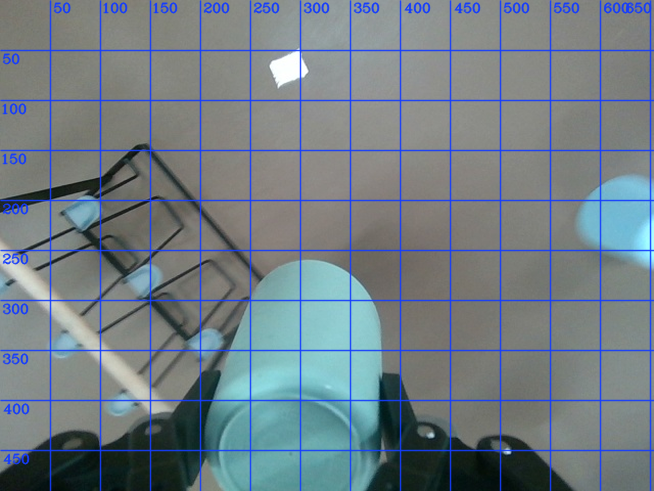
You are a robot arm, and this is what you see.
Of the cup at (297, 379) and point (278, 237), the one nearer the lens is the cup at (297, 379).
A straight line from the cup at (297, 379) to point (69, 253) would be 46.4 cm long.
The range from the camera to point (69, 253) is 47.0 cm.
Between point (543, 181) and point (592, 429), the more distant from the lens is point (592, 429).
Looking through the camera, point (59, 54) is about 40.1 cm away.
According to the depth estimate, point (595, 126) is 38.0 cm from the camera.
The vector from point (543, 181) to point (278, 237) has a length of 28.5 cm.
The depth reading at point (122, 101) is 41.1 cm.
